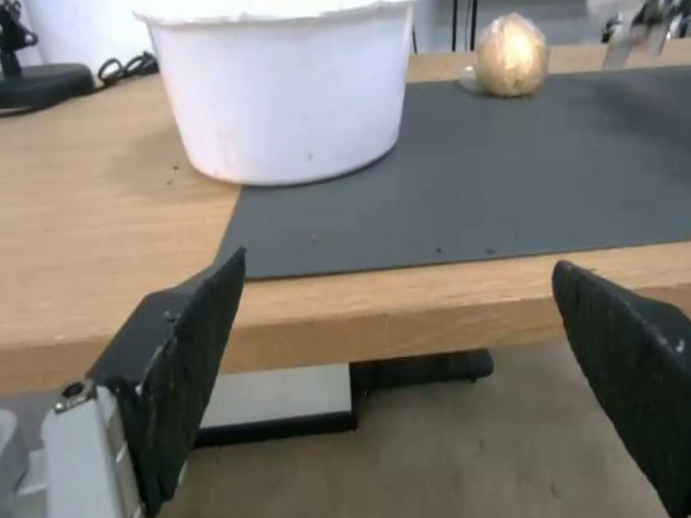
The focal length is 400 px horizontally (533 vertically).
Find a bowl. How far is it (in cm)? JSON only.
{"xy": [284, 82], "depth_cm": 26.3}
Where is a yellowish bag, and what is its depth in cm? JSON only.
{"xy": [511, 54], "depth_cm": 45.6}
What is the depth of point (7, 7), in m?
0.560
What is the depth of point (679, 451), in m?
0.079
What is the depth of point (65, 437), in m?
0.069
